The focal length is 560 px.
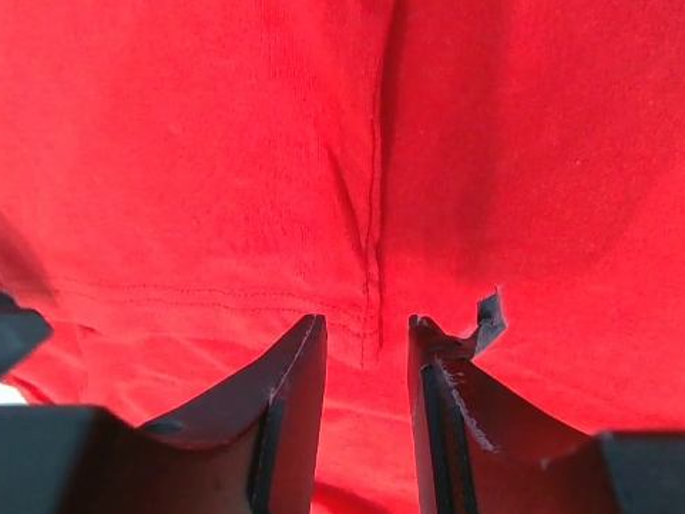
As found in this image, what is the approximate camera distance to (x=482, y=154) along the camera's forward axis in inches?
5.34

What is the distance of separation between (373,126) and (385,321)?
0.065 m

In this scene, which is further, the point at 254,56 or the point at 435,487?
the point at 254,56

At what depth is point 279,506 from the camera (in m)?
0.081

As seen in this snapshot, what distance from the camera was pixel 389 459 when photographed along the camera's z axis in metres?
0.214

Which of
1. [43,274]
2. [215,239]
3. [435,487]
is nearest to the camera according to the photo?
[435,487]

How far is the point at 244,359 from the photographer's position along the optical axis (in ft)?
0.692

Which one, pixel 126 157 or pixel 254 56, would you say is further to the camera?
pixel 126 157

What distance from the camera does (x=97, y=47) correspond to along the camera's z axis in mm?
153

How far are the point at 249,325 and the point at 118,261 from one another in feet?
0.174

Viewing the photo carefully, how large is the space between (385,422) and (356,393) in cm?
1.6

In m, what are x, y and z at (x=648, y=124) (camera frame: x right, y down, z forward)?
(0.067, -0.029, 0.118)

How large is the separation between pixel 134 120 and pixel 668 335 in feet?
0.524

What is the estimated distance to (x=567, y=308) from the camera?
0.491ft

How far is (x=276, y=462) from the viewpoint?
0.257 feet

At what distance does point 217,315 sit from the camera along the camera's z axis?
0.203 m

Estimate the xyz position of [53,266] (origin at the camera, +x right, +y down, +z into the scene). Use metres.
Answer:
(-0.109, 0.004, 0.217)

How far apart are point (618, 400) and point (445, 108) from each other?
10.1 centimetres

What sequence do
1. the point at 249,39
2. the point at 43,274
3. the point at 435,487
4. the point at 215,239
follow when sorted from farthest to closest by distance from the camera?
the point at 43,274
the point at 215,239
the point at 249,39
the point at 435,487

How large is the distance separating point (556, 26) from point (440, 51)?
0.083ft

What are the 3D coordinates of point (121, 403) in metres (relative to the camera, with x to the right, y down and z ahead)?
(-0.099, 0.066, 0.255)

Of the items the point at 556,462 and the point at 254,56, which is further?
the point at 254,56

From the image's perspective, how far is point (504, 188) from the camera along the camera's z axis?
138 millimetres
